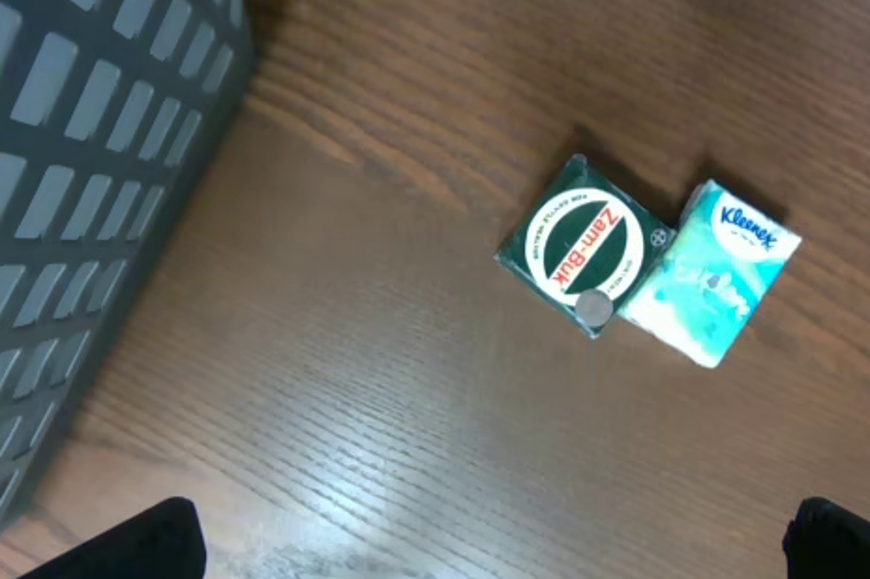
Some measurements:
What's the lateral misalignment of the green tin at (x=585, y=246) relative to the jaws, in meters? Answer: right: 0.046 m
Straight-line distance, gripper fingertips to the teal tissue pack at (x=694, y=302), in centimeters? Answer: 21.3 cm
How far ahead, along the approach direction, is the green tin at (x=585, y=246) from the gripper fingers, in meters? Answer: 0.200 m
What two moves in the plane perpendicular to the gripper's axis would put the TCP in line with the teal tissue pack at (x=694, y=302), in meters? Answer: right: 0.095 m, then down: 0.044 m
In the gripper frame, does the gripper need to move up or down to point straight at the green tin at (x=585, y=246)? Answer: down
